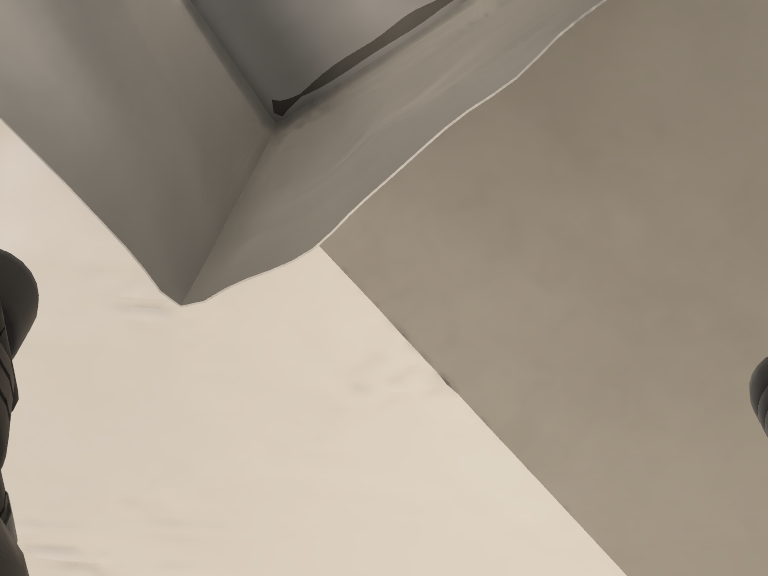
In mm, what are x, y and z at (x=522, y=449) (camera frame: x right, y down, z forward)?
(88, 102, 442)

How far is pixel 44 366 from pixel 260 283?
0.15 m

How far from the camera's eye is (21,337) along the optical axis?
14.2 cm

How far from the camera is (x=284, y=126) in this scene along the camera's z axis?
359mm

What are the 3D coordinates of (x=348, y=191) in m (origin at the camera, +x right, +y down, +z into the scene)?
(-0.010, -0.027, 0.194)

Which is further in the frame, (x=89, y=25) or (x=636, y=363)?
(x=636, y=363)

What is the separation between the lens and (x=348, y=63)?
35.2 centimetres

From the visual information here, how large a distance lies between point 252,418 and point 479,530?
0.17 m

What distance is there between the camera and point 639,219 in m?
0.38

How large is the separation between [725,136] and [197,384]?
32.9cm

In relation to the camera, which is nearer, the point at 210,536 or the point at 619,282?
the point at 619,282

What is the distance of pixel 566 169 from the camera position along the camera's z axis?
0.37 m

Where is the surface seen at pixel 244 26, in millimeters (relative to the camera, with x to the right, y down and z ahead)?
(-69, -129, 344)

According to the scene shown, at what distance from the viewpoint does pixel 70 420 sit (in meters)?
0.44

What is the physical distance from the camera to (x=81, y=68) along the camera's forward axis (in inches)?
7.45

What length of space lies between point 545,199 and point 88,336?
0.28m

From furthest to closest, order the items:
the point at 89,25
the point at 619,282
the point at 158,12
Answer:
1. the point at 619,282
2. the point at 158,12
3. the point at 89,25

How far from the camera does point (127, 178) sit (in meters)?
0.19

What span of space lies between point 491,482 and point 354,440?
0.09 m

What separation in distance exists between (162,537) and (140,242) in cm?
35.5

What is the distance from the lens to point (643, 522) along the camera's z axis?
46.3 centimetres

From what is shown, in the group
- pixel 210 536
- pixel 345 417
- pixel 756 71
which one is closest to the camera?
pixel 756 71

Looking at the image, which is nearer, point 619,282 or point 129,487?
point 619,282
